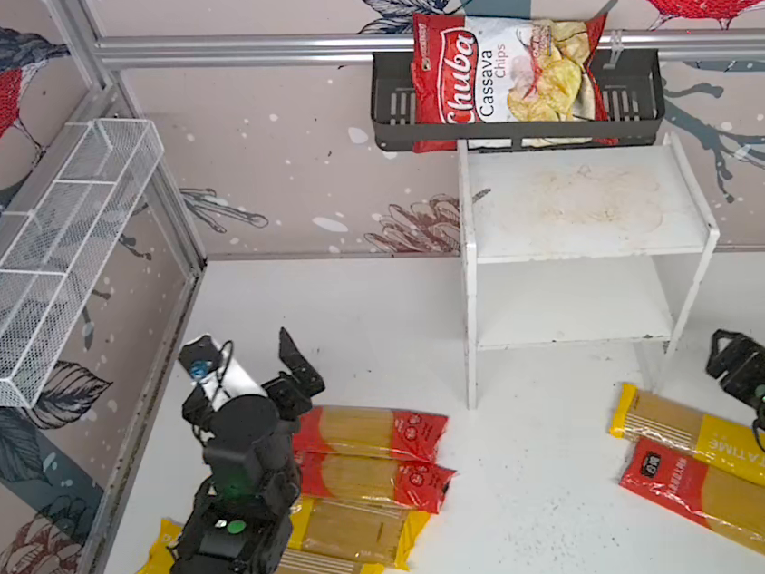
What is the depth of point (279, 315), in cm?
115.3
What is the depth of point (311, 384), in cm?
73.3
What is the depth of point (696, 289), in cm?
83.0
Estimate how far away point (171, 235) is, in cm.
120.8
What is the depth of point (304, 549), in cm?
86.9
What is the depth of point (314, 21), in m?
0.931
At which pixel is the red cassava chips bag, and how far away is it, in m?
(466, 68), 0.881 m
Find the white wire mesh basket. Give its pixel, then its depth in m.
(58, 248), 0.817 m
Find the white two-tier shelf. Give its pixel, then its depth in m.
(601, 248), 0.782 m
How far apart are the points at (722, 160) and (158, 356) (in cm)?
104.3
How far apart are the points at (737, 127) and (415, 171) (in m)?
0.545
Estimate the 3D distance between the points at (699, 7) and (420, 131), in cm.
43.8
